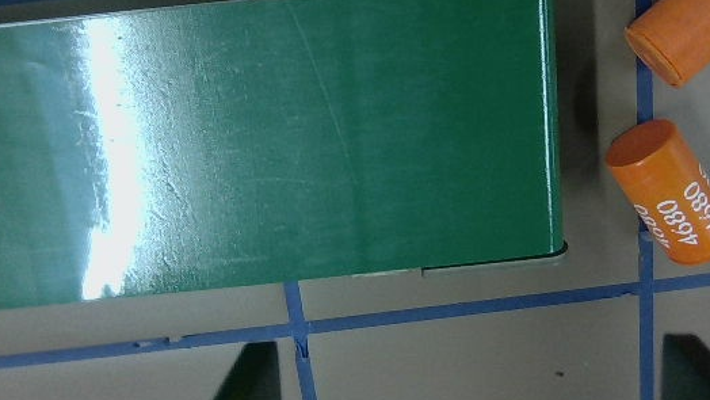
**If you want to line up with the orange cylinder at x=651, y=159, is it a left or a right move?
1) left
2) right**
2

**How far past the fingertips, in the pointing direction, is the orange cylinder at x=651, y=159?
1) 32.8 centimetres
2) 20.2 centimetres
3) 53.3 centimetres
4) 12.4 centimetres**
2

